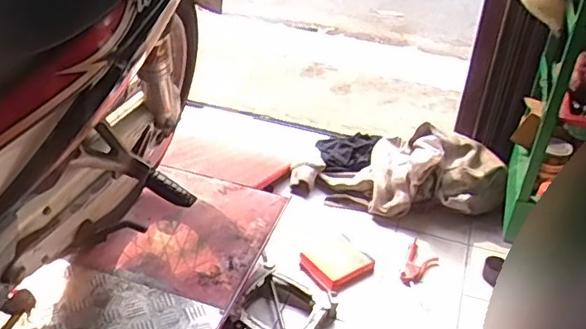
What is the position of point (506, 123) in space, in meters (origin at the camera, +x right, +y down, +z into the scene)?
(0.599, -0.115, 1.633)

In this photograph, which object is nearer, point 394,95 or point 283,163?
point 283,163

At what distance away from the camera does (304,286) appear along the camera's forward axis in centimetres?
135.3

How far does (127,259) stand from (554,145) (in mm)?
965

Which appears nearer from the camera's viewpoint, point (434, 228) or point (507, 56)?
point (507, 56)

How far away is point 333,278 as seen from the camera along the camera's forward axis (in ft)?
4.654

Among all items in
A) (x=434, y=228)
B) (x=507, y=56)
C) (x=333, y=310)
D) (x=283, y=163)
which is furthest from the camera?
(x=283, y=163)

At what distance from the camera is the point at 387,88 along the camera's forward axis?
2296 mm

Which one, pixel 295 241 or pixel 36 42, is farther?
pixel 295 241

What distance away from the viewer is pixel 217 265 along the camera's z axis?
1189mm

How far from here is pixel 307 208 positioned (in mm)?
1594

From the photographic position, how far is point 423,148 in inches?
61.79

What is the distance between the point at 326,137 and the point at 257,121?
250 millimetres

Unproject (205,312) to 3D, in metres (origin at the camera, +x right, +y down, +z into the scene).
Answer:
(-0.161, 0.274, 1.074)

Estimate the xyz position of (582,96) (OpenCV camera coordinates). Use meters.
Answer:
(0.607, -0.143, 1.224)

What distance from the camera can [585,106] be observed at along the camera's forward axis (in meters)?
1.230

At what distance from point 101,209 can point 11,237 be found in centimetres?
21.1

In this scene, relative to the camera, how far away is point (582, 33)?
1062 mm

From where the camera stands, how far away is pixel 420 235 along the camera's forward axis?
1549mm

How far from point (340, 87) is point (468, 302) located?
3.937 feet

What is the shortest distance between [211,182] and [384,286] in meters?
0.482

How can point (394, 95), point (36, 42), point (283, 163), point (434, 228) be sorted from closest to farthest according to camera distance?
point (36, 42), point (434, 228), point (283, 163), point (394, 95)

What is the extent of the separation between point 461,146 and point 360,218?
342 mm
